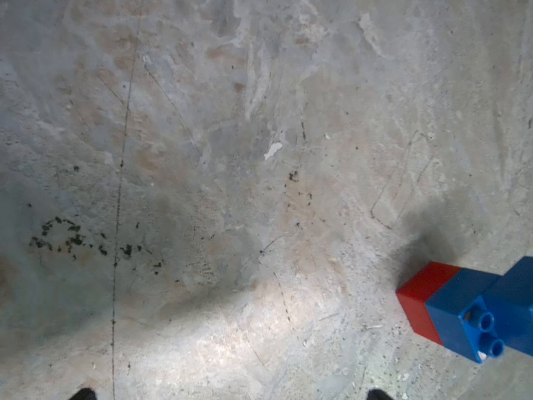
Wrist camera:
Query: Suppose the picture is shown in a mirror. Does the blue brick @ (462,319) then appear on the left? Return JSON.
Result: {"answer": "yes"}
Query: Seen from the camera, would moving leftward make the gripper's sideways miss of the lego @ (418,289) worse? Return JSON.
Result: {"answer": "yes"}
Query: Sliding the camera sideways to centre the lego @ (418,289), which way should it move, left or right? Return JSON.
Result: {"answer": "right"}
